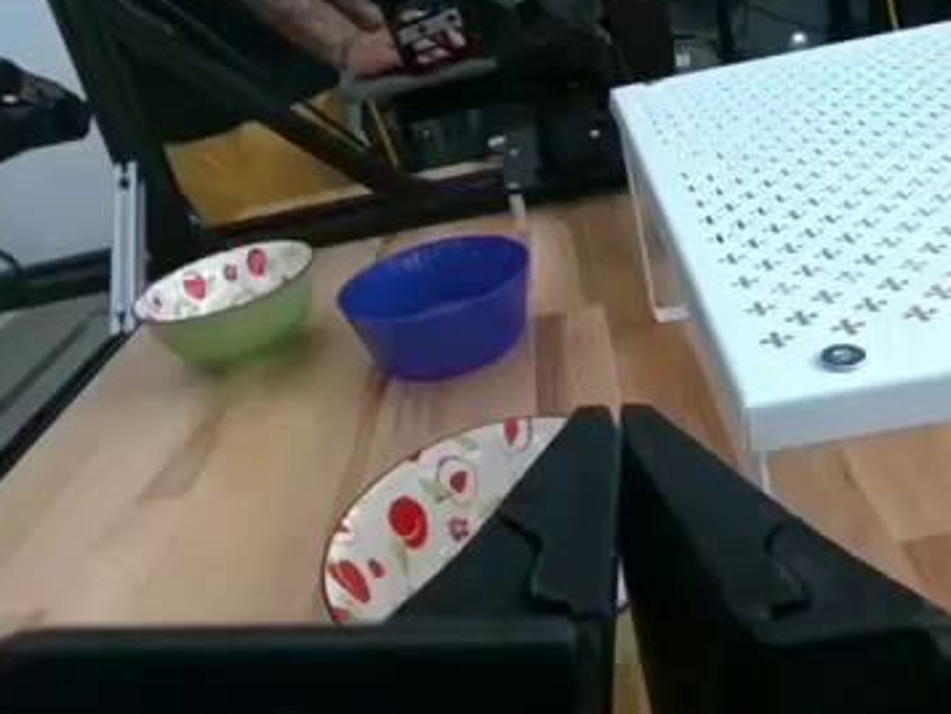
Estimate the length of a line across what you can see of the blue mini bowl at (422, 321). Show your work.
Physical size ≈ 9.9 cm
Opposite edges: (361, 335), (525, 280)
Size in pixels = sqrt((525 - 361)^2 + (335 - 280)^2) = 173 px
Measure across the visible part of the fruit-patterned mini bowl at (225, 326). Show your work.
Physical size ≈ 10.1 cm
Opposite edges: (157, 337), (308, 270)
Size in pixels = sqrt((308 - 157)^2 + (337 - 270)^2) = 165 px
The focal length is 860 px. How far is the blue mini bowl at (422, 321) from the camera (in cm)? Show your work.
Depth = focal length * physical size / size in pixels = 860 * 9.9 / 173 = 49.2 cm
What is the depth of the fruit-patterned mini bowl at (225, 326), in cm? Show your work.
Depth = focal length * physical size / size in pixels = 860 * 10.1 / 165 = 52.6 cm
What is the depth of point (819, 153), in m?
0.298
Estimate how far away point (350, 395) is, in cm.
50.5
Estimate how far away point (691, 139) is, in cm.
34.6
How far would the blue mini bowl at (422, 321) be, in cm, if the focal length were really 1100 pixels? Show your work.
Depth = focal length * physical size / size in pixels = 1100 * 9.9 / 173 = 62.9 cm
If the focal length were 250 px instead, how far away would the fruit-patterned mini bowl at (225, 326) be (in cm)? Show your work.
Depth = focal length * physical size / size in pixels = 250 * 10.1 / 165 = 15.3 cm
